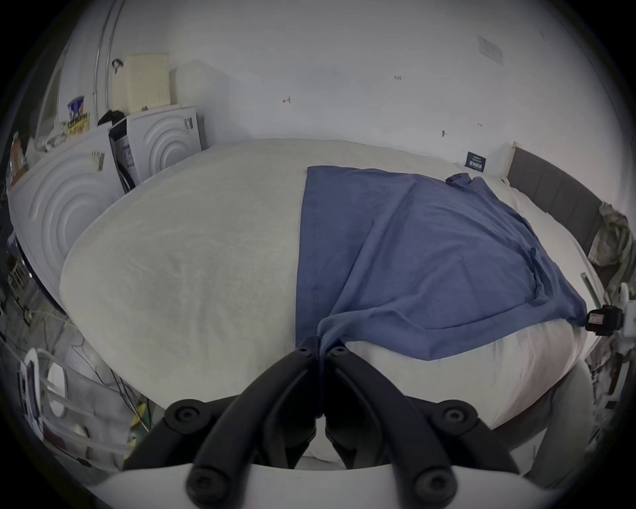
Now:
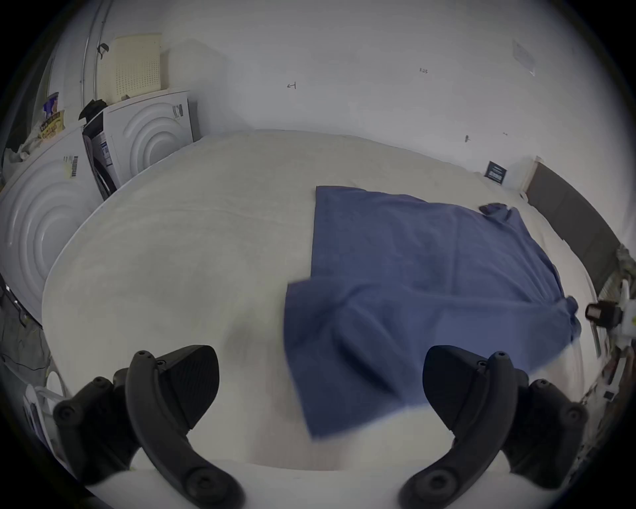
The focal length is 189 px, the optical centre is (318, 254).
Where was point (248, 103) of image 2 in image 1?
[250, 116]
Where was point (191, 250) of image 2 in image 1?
[220, 200]
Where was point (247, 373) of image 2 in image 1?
[259, 245]
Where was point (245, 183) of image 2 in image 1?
[256, 168]
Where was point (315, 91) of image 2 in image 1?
[307, 104]
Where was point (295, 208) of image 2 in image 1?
[292, 178]
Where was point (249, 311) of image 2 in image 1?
[262, 219]
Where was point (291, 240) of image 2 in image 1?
[290, 191]
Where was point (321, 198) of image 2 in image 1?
[311, 173]
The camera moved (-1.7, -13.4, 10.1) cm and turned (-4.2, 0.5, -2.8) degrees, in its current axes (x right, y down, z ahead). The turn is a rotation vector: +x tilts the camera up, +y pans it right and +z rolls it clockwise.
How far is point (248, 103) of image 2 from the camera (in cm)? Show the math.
Match in image 1: (250, 116)
Lens distortion: too large to triangulate
Depth ≈ 78.2 cm
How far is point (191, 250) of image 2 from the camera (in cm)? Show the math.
Match in image 1: (220, 200)
Lens distortion: too large to triangulate
Depth ≈ 22.0 cm
